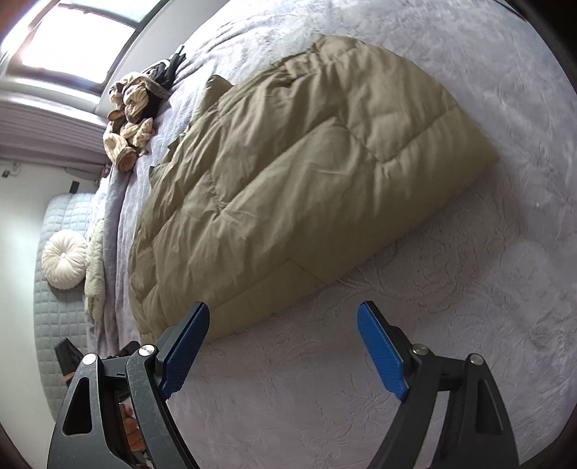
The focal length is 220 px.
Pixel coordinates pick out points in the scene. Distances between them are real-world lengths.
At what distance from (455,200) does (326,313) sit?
0.14 m

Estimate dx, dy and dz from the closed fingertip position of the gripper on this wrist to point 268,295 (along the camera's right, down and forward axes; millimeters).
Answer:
(-12, 2, 39)

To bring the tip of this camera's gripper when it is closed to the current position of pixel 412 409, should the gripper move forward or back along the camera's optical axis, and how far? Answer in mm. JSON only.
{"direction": "back", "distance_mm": 86}

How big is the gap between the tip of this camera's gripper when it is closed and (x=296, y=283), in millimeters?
32

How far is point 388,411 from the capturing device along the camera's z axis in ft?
0.42

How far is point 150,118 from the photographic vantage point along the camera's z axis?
56.9 centimetres

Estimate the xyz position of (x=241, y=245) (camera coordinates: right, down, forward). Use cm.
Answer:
(-2.9, 0.0, 15.7)

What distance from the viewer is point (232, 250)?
162 millimetres

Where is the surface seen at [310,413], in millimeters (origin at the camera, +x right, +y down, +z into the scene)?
(27, 161, 168)

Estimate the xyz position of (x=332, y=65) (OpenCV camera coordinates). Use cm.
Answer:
(4.3, -15.4, 14.0)

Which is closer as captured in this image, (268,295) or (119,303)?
(268,295)

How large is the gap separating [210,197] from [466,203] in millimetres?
212

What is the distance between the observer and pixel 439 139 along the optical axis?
0.10 metres

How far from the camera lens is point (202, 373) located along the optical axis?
0.938ft

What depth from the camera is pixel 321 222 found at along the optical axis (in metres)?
0.13

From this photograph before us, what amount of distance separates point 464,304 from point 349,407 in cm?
12.6

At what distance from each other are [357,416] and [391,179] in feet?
0.61

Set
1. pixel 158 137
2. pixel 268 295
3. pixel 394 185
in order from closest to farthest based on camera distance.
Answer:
pixel 394 185
pixel 268 295
pixel 158 137

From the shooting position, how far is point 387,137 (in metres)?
0.11

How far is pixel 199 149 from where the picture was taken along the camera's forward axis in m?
0.20

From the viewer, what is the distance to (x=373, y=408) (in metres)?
0.14

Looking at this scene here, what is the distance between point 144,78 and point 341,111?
86.1cm

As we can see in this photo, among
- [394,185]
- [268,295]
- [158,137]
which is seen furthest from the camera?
[158,137]

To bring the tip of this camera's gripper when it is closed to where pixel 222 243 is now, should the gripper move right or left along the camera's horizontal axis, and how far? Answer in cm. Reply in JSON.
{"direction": "left", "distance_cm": 4.7}

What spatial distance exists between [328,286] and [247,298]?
0.07m

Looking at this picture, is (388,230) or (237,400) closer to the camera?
(388,230)

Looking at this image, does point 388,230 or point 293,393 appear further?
point 293,393
